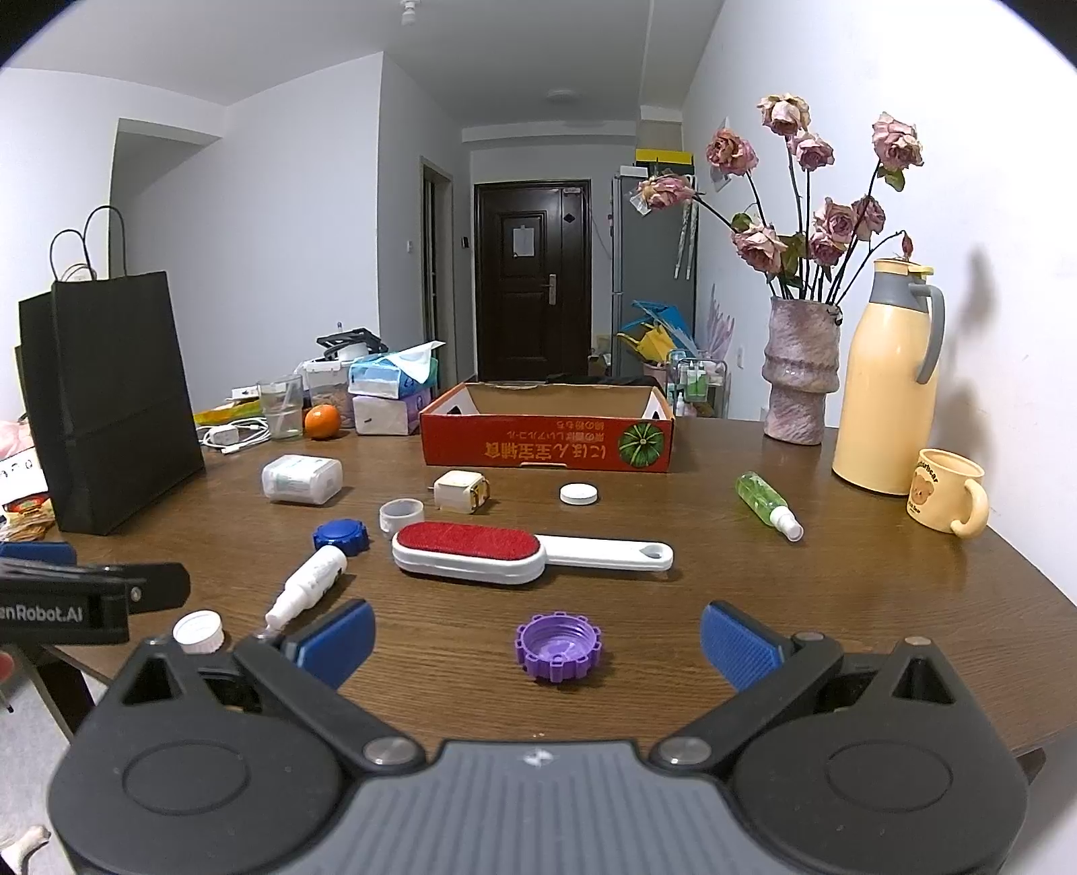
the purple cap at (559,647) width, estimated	5.3 centimetres
